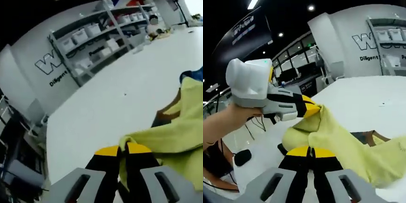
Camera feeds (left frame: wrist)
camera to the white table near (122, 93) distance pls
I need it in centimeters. 43.0 centimeters
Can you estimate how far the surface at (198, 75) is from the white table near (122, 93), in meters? 0.328 meters
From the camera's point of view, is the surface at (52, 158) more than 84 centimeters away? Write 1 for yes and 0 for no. 0
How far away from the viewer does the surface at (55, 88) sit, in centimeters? 229.5 centimeters
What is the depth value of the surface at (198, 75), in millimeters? 215 millimeters
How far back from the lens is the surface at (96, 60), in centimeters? 262.0 centimeters
